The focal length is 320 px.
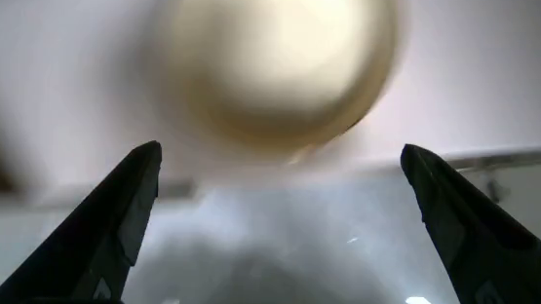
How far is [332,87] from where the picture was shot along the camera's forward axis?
0.685ft

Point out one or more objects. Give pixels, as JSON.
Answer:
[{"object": "small bowl", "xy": [276, 58]}]

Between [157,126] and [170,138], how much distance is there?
0.51 inches

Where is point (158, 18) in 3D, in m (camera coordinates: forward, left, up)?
(0.228, 0.081, 0.097)

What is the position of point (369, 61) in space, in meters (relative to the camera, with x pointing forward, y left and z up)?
(0.203, -0.063, 0.057)

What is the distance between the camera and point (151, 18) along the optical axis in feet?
0.75

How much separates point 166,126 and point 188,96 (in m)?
0.03

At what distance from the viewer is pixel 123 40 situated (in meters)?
0.23

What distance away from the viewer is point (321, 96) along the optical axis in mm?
211

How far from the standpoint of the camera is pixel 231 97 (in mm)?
219

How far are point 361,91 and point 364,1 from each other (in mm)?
56

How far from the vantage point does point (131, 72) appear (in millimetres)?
228

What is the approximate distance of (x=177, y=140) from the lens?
221mm

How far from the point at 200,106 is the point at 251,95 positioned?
3.6 centimetres

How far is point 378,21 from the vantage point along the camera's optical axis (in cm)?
20.1
